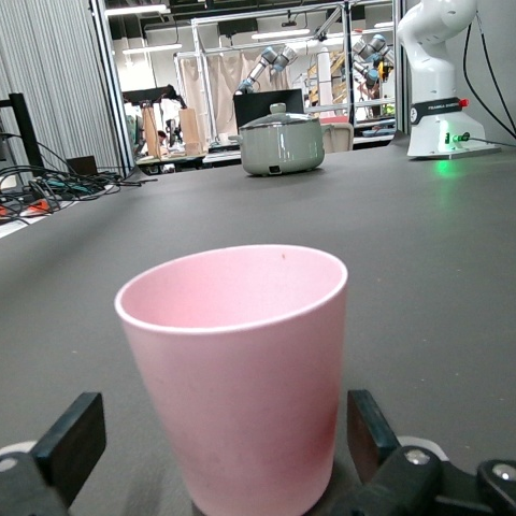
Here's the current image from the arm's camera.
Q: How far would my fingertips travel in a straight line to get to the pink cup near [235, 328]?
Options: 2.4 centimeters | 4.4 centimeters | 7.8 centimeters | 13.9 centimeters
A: 7.8 centimeters
